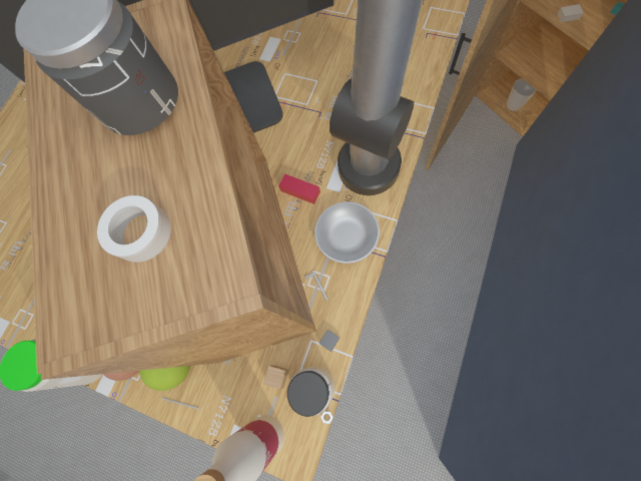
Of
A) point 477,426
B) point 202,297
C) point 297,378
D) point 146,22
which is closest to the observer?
point 202,297

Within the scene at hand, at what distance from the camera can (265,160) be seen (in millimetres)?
688

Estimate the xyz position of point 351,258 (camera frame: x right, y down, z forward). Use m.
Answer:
(0.053, 0.030, 0.611)

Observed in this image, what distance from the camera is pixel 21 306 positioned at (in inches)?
26.12

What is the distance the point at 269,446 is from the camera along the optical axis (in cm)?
46.8

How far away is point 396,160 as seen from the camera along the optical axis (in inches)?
24.92

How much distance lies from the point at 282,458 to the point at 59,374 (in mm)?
390

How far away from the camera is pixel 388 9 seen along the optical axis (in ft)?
1.16

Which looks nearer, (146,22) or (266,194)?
(146,22)

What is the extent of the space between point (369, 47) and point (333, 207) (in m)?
0.28

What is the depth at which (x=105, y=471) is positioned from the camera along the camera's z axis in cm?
123.8

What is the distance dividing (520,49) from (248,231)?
1.37 m

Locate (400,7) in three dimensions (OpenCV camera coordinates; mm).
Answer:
(80, -233, 353)

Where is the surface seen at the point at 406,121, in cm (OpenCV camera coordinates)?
(12.7, -17.6, 52.3)

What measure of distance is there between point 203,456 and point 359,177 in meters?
1.14

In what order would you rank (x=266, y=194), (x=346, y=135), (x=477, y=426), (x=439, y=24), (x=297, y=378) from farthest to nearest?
(x=477, y=426) → (x=439, y=24) → (x=266, y=194) → (x=346, y=135) → (x=297, y=378)

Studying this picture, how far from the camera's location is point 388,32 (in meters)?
0.38

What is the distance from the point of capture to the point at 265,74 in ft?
2.47

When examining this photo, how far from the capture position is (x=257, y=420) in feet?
1.72

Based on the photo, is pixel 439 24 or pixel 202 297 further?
pixel 439 24

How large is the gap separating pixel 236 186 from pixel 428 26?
584 mm

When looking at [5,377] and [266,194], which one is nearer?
[5,377]

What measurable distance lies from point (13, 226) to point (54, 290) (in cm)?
60.0
